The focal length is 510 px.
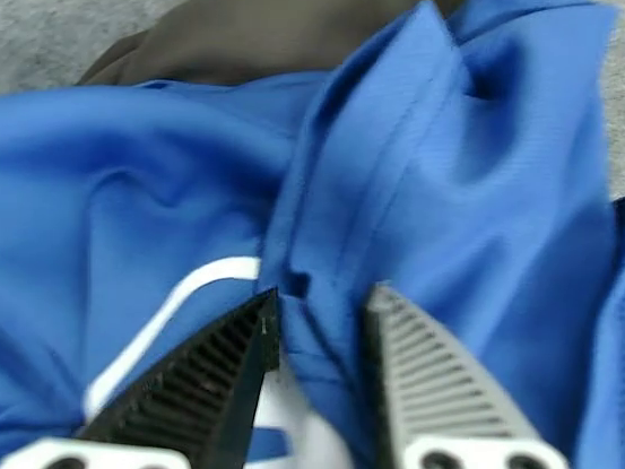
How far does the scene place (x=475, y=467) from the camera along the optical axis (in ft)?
0.24

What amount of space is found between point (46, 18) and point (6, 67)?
25mm

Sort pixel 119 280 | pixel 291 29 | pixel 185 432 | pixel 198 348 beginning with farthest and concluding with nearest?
pixel 291 29 → pixel 119 280 → pixel 198 348 → pixel 185 432

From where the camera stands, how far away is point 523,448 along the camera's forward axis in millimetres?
76

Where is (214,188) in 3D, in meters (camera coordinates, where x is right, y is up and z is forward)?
(-0.027, 0.013, 0.138)

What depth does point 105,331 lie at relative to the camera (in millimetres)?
126

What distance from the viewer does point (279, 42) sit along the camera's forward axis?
16.8 centimetres

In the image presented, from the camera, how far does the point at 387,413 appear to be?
8.6 cm

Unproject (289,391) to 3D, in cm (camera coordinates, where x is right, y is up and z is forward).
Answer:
(-0.5, -3.7, 12.1)

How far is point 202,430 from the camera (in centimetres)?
8.6

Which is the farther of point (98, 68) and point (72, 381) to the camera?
point (98, 68)

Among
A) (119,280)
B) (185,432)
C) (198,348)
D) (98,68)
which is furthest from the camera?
(98,68)

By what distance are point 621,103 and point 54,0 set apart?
0.730ft

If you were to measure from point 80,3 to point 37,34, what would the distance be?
0.068ft

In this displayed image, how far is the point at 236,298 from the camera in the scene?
0.13 meters

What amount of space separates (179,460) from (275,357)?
49 millimetres

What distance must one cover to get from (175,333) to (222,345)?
2.3 cm

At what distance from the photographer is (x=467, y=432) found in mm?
81

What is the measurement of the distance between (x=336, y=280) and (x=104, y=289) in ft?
0.19

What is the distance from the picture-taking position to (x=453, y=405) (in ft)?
0.28

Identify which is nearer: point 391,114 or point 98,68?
point 391,114

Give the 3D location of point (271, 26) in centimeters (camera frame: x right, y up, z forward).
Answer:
(-1.4, 6.9, 17.0)

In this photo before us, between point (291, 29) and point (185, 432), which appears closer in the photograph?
point (185, 432)
